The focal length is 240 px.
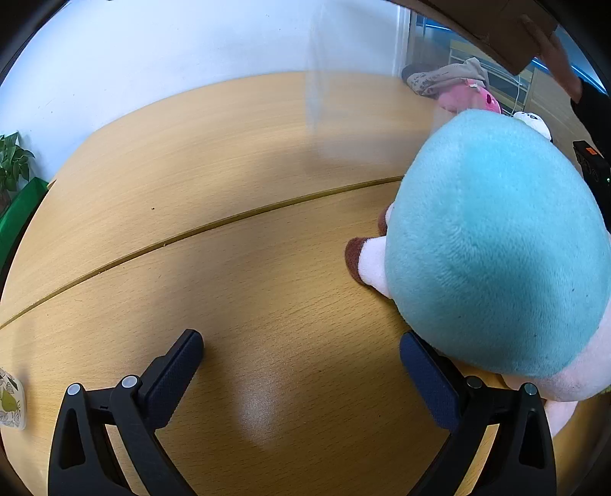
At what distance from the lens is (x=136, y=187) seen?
0.711 ft

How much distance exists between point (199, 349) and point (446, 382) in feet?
0.363

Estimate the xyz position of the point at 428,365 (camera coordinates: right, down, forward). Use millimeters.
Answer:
(51, 41, 78)

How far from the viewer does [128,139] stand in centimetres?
34.0

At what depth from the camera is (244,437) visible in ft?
0.295

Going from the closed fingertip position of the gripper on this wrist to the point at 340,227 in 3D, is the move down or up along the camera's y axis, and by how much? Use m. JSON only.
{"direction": "up", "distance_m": 0.061}

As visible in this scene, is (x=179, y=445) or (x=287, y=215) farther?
(x=287, y=215)

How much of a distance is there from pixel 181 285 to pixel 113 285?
6.7 cm

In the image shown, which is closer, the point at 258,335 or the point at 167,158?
the point at 258,335

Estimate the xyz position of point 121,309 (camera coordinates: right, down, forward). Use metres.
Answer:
(-0.128, 0.033, 0.130)

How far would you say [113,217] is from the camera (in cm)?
18.7

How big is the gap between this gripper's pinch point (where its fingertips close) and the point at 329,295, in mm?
24

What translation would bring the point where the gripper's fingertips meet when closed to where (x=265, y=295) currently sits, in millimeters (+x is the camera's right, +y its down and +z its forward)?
(-21, -16, 8)

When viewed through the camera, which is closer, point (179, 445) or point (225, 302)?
point (179, 445)

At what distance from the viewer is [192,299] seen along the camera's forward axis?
0.447ft

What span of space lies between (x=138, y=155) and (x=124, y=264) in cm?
23.9

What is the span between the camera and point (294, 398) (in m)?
0.104

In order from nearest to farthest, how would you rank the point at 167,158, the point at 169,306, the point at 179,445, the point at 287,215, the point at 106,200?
the point at 179,445
the point at 169,306
the point at 287,215
the point at 106,200
the point at 167,158

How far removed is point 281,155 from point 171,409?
0.230 metres

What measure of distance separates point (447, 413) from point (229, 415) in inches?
3.87

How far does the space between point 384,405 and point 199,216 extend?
185mm

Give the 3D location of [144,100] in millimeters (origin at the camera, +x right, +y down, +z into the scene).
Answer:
(-550, -571, 532)

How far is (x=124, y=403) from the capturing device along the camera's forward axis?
0.049m

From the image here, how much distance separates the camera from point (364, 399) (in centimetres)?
10.1

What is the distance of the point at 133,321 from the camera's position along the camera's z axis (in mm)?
125

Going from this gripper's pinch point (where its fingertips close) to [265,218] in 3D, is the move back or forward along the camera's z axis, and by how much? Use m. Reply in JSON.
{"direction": "forward", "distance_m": 0.044}

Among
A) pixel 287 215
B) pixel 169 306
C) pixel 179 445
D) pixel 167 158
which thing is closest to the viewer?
pixel 179 445
